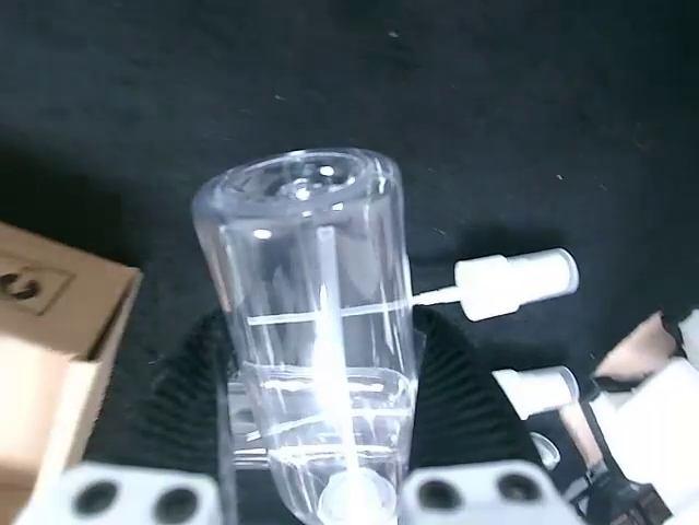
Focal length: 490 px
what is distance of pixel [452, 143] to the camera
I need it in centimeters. I'd say 17 cm.
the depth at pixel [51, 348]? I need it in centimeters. 14 cm, roughly.
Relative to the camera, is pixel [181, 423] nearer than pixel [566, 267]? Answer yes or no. Yes
